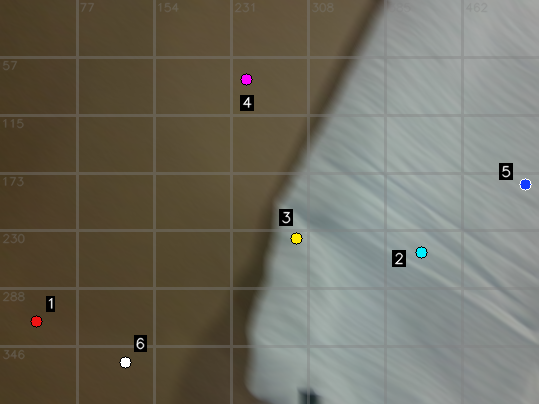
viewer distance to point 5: 0.208 m
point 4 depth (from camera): 0.191 m
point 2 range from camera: 0.195 m
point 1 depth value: 0.171 m
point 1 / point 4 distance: 0.146 m
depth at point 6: 0.176 m
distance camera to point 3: 0.184 m
